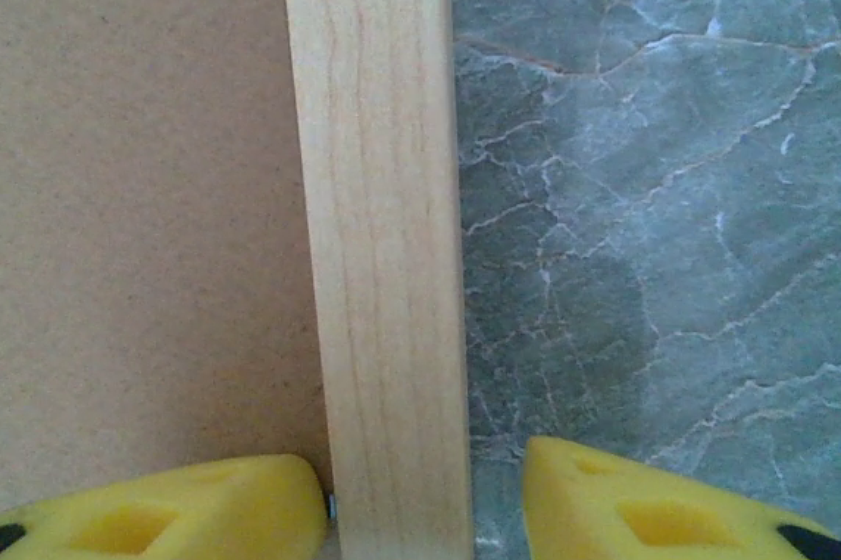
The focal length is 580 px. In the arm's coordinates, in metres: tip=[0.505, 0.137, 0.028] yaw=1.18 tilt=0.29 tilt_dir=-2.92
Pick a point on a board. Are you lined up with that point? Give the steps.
Board: at (111, 194)
Where the gripper would land: (396, 464)
Offset right in the image ~ -0.044 m
Offset up in the image ~ 0.044 m
Image right, in the arm's axes = (cos(yaw), sin(yaw)) = (cos(1.18), sin(1.18)) = (0.381, 0.925)
Image up, in the arm's axes = (-sin(yaw), cos(yaw)) = (-0.925, 0.381)
Move = offset right * image right + offset up * image up = -0.044 * (0.381, 0.925) + 0.044 * (-0.925, 0.381) = (-0.057, -0.024) m
Target = tip + move = (0.505, 0.137) + (-0.057, -0.024) = (0.448, 0.113) m
Distance to move = sqrt((-0.057)**2 + (-0.024)**2) = 0.062 m
Lined up (within 0.02 m)? 0.062 >= 0.02, so no
